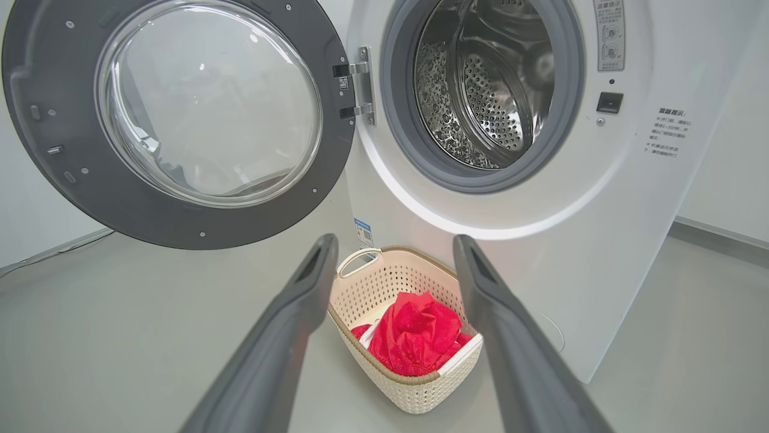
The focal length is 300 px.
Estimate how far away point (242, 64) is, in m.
0.40
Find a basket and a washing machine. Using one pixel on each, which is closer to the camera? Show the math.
Basket: at (401, 271), depth ≈ 63.1 cm
Washing machine: at (377, 100), depth ≈ 50.9 cm
Compare the depths: 50.9 < 63.1
Closer: washing machine
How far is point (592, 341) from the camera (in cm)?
40.8
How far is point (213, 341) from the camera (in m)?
0.60
